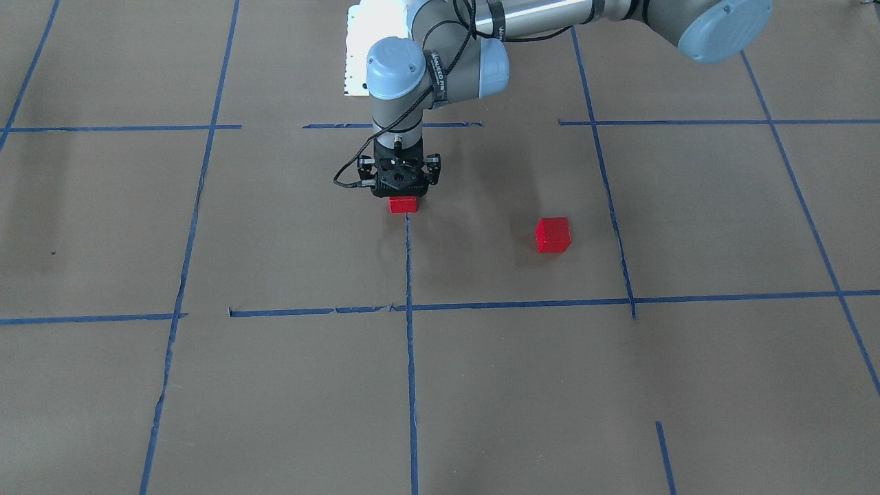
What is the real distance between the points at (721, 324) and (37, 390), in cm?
114.8
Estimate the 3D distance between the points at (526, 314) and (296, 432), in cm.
42.7
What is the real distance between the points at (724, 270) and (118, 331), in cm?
107.9
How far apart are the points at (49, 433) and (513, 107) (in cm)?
100.9
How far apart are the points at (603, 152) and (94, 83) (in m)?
1.089
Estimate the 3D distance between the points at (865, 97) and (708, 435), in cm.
90.5
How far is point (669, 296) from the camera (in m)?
0.867
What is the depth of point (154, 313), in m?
0.813
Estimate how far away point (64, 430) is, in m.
0.734
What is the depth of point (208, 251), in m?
0.860
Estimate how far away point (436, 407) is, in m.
0.767
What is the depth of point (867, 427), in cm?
78.3
